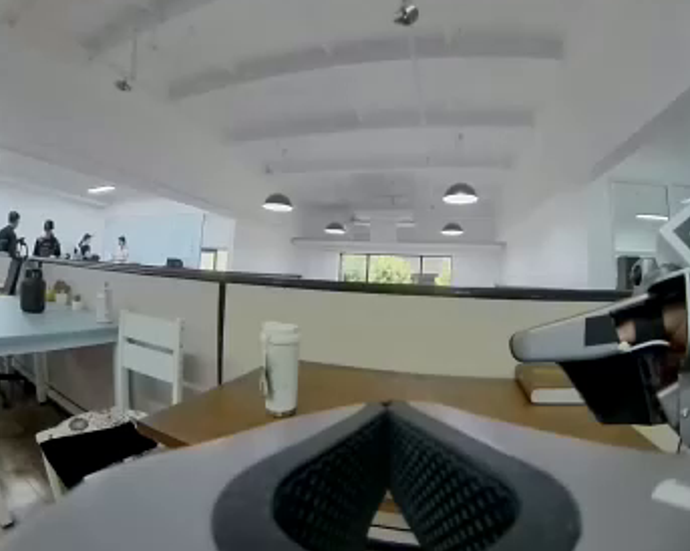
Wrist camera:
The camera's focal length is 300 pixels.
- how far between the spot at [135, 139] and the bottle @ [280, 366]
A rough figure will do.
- around 4.7 m
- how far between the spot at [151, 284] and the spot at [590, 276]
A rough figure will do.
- around 4.2 m
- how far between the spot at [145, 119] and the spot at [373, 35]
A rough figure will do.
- around 3.4 m
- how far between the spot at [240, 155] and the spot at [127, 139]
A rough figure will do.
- around 2.3 m
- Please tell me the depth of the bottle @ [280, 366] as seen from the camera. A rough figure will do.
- around 0.6 m
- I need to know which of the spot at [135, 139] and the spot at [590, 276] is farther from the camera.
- the spot at [135, 139]
